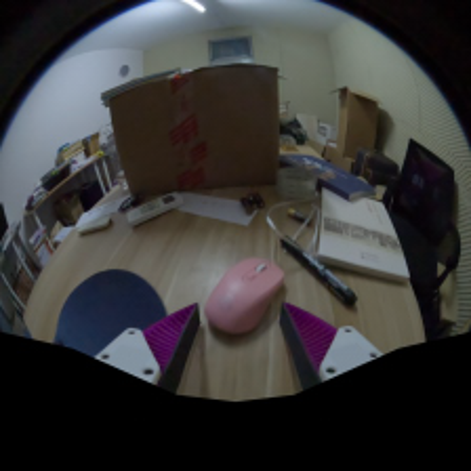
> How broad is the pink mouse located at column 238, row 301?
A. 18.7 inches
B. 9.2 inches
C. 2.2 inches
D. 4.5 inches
C. 2.2 inches
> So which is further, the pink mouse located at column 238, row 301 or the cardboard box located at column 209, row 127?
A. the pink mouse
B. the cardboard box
B. the cardboard box
